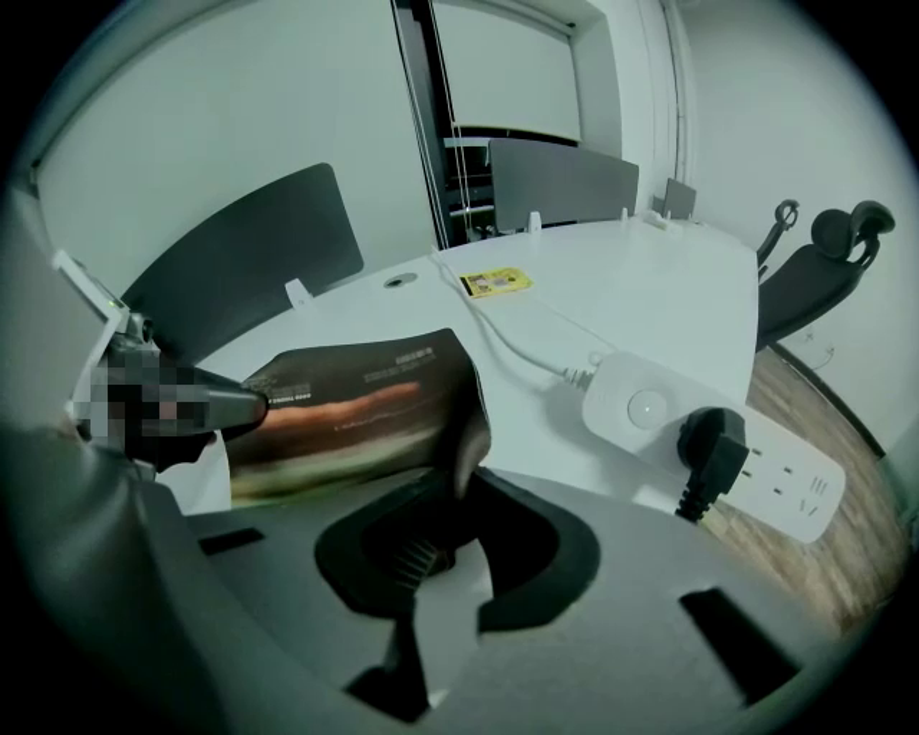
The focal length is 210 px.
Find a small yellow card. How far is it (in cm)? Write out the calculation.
Location: (496, 282)
Opposite edges: (465, 287), (528, 276)
Size in the image = √((528 − 465)² + (287 − 276)²) = 64 px
Actual size ≈ 9.7 cm
Distance = focal length × actual size / size in the image = 210 × 9.7 / 64 = 31.8 cm
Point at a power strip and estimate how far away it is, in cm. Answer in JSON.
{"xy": [639, 406], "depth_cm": 9.7}
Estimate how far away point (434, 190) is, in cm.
56.1
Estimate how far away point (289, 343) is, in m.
0.287
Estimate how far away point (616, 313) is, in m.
0.222
